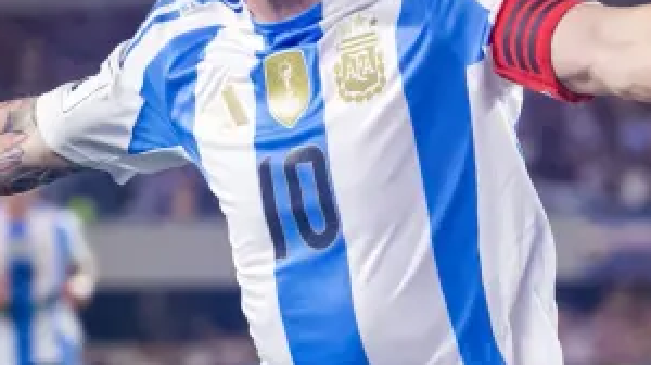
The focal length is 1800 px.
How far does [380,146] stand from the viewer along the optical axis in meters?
2.94

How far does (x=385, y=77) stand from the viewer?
2.96 m

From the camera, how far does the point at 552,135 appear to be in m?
10.1

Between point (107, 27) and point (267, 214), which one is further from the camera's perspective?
point (107, 27)

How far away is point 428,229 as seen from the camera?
2.93 m

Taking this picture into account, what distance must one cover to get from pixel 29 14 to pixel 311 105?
302 inches

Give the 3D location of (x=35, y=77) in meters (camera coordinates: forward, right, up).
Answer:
(10.01, -1.61, 0.59)

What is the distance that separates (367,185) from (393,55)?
0.22m

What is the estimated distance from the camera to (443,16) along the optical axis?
2927 mm

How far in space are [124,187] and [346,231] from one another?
7452mm

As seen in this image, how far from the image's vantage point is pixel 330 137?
2.98m

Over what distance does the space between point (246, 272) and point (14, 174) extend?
66cm

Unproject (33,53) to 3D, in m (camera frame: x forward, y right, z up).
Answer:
(10.29, -1.67, 0.74)

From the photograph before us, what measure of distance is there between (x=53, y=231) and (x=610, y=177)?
13.0 ft

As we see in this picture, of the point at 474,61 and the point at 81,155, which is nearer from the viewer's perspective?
the point at 474,61

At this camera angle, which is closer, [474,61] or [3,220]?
[474,61]

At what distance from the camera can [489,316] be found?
9.63ft

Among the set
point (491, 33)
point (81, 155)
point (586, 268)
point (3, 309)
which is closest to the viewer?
point (491, 33)

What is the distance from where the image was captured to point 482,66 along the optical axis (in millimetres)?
2903

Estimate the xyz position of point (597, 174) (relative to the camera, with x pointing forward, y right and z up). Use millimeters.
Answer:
(10017, 1519, 42)

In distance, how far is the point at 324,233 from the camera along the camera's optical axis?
117 inches

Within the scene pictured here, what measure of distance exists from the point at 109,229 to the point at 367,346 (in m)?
7.40

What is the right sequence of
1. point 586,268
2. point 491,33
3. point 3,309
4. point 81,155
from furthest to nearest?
point 586,268 > point 3,309 > point 81,155 > point 491,33
